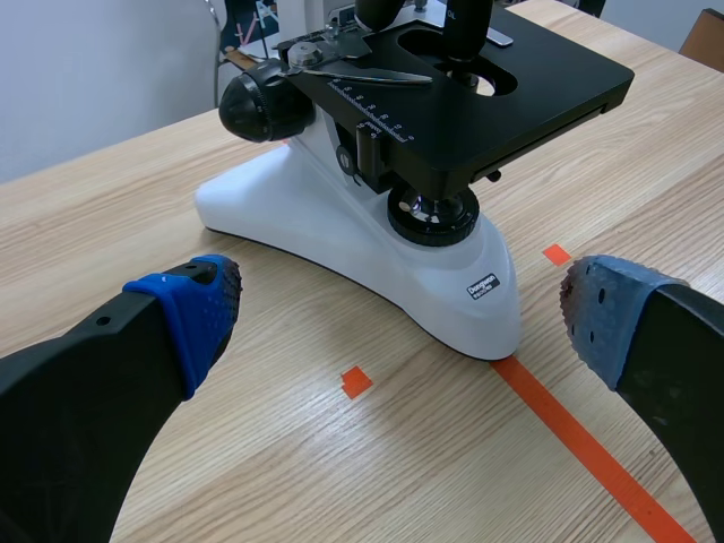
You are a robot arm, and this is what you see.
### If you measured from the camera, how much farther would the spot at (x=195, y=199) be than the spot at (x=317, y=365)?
54 millimetres.

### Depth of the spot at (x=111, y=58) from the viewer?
1196 millimetres.

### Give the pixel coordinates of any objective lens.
(x=464, y=34)

